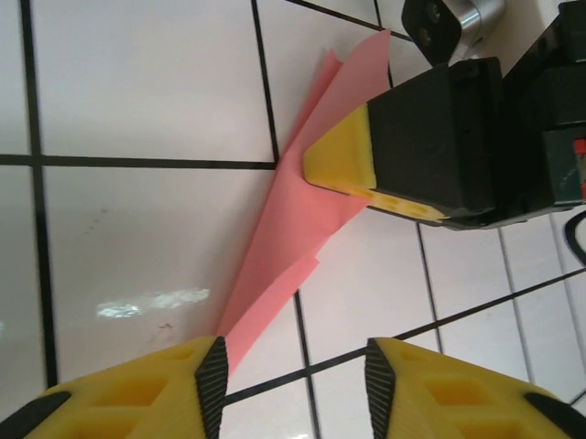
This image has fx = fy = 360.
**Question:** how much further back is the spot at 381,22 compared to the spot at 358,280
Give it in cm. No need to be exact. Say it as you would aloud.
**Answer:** five centimetres

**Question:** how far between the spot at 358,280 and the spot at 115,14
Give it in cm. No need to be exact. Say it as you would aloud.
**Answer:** seventeen centimetres

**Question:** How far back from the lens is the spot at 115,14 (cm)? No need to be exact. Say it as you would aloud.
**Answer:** fifteen centimetres

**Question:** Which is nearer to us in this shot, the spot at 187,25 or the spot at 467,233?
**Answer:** the spot at 187,25

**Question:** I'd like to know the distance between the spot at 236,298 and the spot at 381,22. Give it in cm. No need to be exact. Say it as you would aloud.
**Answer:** twenty-one centimetres

